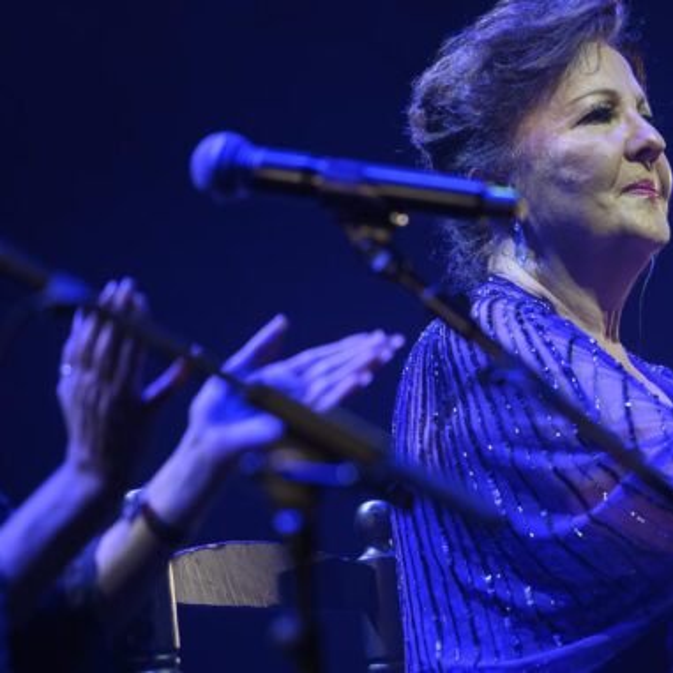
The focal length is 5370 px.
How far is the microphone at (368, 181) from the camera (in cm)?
412.8
